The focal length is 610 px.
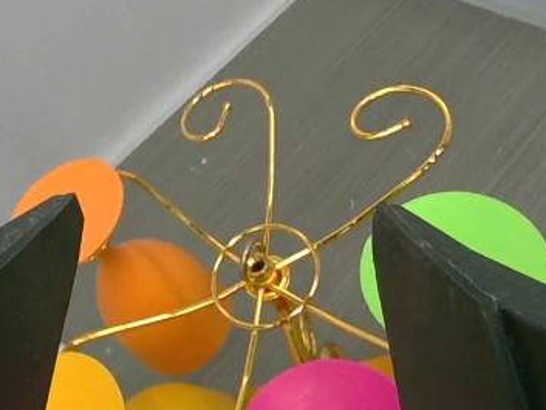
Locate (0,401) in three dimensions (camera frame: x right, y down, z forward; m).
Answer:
(-0.045, 0.033, 0.101)

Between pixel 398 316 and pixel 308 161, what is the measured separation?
61.2 cm

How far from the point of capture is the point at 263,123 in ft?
2.60

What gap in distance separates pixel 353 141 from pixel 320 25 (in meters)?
0.22

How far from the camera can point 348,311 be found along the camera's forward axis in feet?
2.06

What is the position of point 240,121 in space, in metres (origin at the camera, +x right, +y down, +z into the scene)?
(-0.044, -0.113, 0.806)

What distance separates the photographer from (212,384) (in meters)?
0.63

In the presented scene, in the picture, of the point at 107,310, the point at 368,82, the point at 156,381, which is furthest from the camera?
the point at 368,82

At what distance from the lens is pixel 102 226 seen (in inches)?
12.84

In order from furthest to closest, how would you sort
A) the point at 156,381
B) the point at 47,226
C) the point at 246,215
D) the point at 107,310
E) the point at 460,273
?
1. the point at 246,215
2. the point at 156,381
3. the point at 107,310
4. the point at 47,226
5. the point at 460,273

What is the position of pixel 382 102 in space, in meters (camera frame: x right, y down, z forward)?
(0.136, -0.128, 0.754)

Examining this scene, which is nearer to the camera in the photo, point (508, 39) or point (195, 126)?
point (508, 39)

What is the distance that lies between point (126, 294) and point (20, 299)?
11.24 inches

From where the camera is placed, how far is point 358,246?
2.173ft

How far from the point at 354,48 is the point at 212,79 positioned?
207 millimetres

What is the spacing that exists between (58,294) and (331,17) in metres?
0.80

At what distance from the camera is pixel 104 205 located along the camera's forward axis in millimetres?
334

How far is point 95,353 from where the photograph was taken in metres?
0.68

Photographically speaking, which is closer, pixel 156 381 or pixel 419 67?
pixel 156 381

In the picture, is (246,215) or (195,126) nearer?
(246,215)

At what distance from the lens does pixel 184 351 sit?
0.43 metres

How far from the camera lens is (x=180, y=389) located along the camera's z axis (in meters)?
0.38

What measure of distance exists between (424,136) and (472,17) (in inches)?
7.94
